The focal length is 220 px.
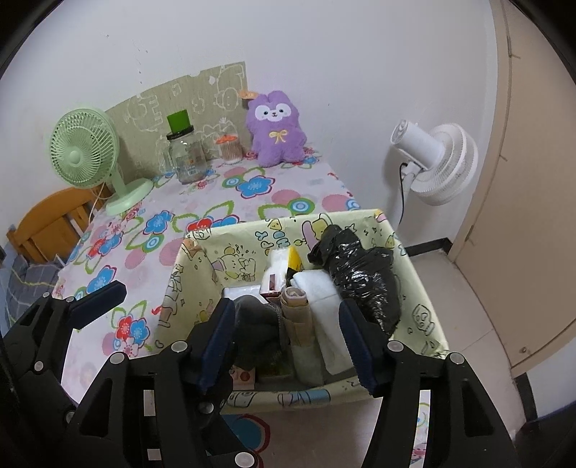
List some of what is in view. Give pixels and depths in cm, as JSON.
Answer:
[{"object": "grey cloth", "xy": [257, 324], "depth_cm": 15.6}, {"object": "box", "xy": [202, 274], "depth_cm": 21.0}]

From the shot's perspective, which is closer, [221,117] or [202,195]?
[202,195]

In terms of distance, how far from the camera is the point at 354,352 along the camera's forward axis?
8.5 centimetres

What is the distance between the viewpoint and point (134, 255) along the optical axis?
13.51 inches

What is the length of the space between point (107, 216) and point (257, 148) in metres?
0.469

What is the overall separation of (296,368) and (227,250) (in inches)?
5.08

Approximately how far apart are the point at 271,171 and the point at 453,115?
2.580 feet

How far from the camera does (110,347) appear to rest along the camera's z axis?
0.215 metres

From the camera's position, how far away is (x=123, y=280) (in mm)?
303

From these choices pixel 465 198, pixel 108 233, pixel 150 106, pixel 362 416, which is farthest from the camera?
pixel 465 198

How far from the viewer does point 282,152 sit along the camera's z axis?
0.501 metres

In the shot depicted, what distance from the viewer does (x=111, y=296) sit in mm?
122

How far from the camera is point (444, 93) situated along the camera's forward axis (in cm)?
51.4

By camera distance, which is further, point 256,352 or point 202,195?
point 202,195

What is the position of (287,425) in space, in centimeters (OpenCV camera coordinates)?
(0.1, 16.4, 15.5)

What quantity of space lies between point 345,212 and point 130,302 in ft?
1.064

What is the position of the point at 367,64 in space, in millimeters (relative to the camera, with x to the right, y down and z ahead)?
(243, -546, 464)

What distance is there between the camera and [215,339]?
0.083 metres
